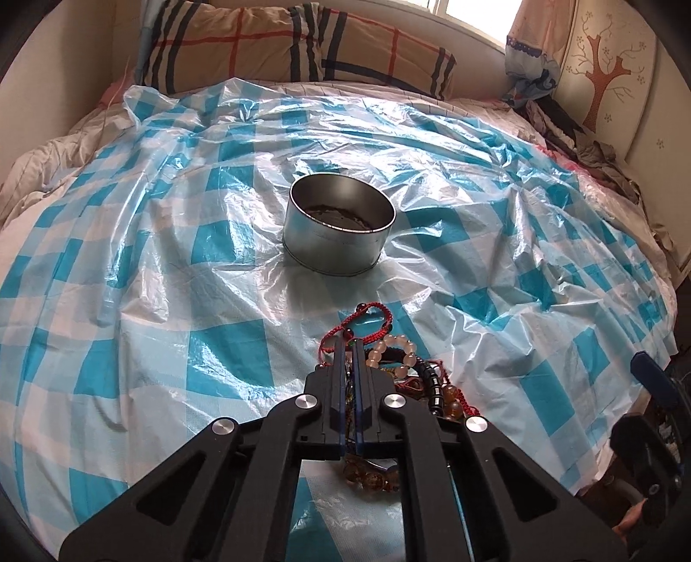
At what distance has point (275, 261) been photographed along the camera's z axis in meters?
0.225

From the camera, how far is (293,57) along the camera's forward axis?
63.1 centimetres

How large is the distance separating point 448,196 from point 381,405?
297 millimetres

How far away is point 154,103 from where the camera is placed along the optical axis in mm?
448

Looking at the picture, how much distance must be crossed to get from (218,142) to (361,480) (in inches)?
18.42

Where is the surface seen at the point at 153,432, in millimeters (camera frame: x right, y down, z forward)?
(-98, 78, 94)

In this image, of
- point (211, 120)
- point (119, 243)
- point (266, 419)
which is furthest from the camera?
point (211, 120)

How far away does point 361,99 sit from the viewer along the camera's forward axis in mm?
645

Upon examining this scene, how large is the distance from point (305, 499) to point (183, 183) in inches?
13.37

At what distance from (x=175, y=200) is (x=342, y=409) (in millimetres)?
282

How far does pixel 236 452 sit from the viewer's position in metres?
0.060

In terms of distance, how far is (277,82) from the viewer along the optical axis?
2.189 feet

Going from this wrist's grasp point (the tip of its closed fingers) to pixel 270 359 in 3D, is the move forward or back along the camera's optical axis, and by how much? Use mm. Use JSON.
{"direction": "forward", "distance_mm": 35}

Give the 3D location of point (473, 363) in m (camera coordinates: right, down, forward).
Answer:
(0.095, 0.060, 0.172)

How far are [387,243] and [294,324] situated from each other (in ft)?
0.455

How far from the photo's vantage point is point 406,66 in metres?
0.748

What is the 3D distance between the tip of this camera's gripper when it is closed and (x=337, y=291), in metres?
0.093

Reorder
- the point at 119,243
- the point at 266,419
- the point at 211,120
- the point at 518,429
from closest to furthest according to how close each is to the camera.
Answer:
1. the point at 266,419
2. the point at 518,429
3. the point at 119,243
4. the point at 211,120

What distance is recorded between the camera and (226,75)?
596mm

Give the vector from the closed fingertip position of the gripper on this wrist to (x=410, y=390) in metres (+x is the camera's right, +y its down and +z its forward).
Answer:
(0.039, 0.029, 0.013)

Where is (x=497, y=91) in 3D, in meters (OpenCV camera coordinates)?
(0.814, -1.001, 0.957)

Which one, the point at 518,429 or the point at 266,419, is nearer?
the point at 266,419

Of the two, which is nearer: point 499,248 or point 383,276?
point 383,276

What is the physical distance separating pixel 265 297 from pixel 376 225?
132 mm

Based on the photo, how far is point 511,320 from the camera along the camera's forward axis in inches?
8.18

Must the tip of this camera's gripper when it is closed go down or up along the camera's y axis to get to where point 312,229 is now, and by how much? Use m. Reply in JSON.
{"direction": "up", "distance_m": 0.075}

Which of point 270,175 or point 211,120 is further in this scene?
point 211,120
